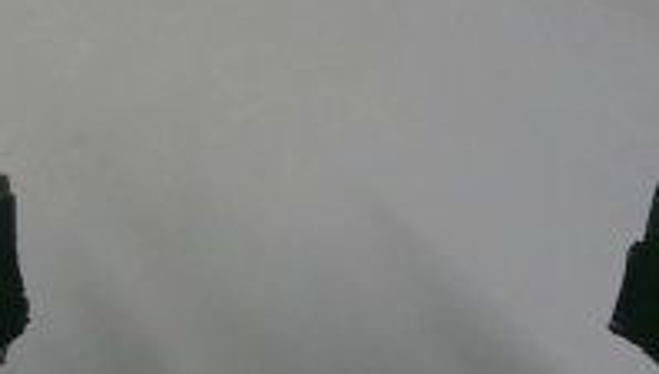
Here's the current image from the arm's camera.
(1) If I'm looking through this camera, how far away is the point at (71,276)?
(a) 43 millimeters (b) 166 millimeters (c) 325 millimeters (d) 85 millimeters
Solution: (b)
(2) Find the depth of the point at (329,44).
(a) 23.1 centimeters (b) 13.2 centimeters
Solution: (a)
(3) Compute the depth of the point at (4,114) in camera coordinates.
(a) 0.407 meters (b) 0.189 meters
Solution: (b)
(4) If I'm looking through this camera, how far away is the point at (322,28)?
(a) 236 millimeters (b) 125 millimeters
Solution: (a)
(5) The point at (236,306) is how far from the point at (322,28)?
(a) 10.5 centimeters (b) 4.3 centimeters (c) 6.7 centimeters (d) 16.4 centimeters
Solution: (a)
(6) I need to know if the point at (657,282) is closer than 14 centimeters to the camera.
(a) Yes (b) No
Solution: (a)
